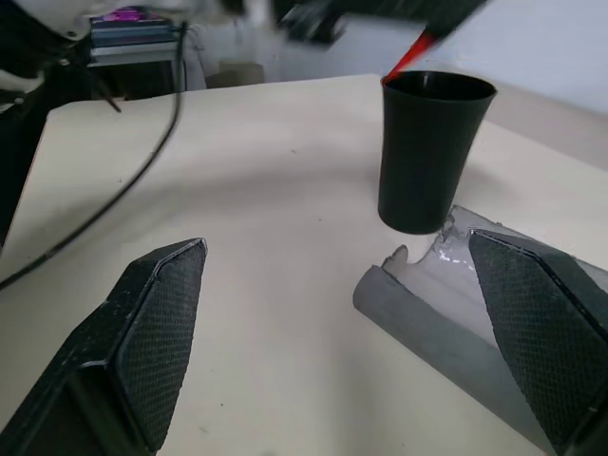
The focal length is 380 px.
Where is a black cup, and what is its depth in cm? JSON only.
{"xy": [421, 166], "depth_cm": 27.4}
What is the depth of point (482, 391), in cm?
19.1
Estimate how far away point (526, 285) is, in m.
0.08
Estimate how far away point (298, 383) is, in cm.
20.3
